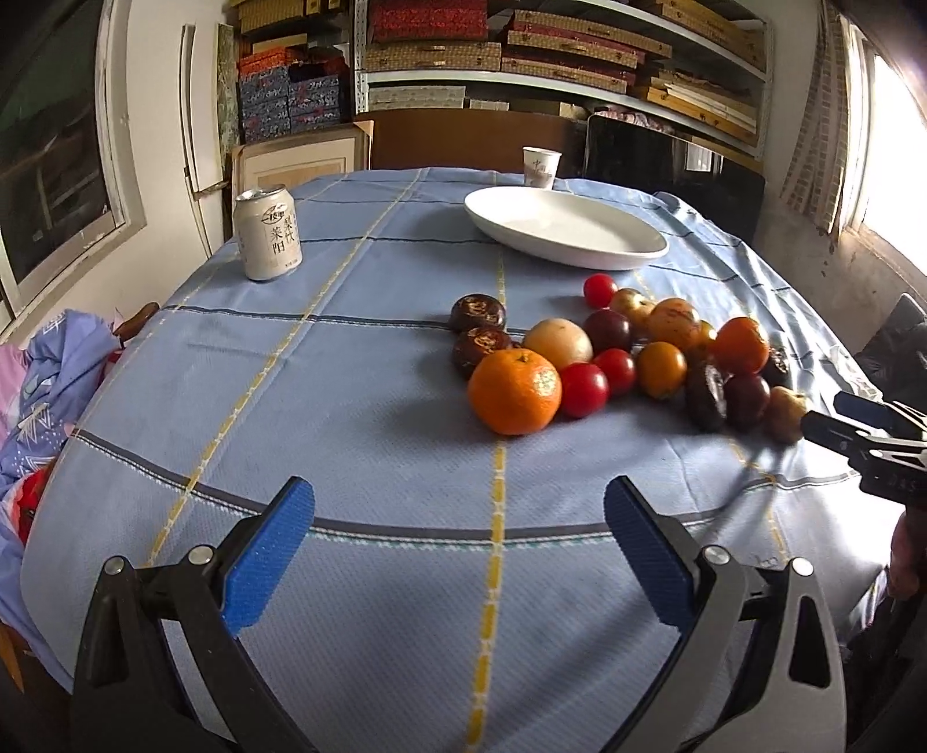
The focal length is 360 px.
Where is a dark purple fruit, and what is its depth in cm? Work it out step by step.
Pixel: (478, 309)
Opposite edges: (450, 314), (504, 309)
Apparent size = sqrt((504 - 450)**2 + (314 - 309)**2) = 54 px
Real size ~ 3.9 cm
Depth = focal length * real size / apparent size = 360 * 3.9 / 54 = 26.0 cm
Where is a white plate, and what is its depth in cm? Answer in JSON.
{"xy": [568, 228], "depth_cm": 43.9}
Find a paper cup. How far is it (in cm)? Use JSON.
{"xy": [539, 160], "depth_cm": 55.2}
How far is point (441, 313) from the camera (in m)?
0.28
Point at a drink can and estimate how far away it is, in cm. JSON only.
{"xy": [265, 212], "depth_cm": 27.0}
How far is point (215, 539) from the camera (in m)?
0.13
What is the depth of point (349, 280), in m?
0.32
